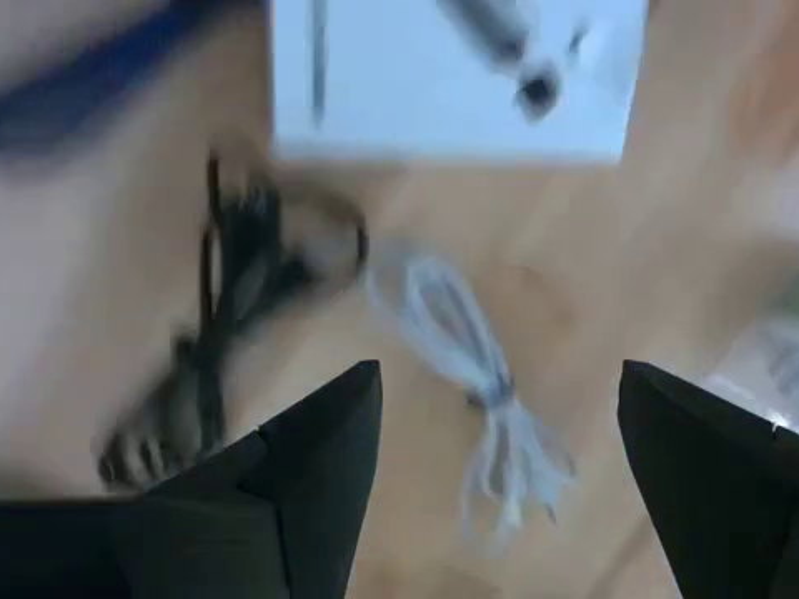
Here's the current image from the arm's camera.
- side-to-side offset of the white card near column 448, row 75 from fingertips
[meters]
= left by 0.015
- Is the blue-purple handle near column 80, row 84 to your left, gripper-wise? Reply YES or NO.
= YES
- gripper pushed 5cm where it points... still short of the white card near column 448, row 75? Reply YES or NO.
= YES
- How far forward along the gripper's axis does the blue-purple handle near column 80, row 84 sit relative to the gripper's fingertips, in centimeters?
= 6.2
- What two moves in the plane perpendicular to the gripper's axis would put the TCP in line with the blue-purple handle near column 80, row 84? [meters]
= left by 0.115, up by 0.060
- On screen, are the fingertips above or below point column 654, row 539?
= above
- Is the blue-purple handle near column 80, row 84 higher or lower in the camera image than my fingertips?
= higher
